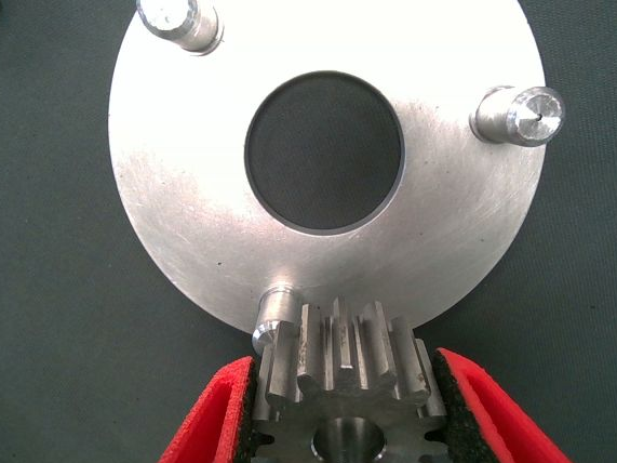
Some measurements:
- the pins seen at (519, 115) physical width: 14 millimeters
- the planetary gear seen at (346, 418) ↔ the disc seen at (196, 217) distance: 82 millimeters
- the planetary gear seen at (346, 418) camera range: 87 millimeters
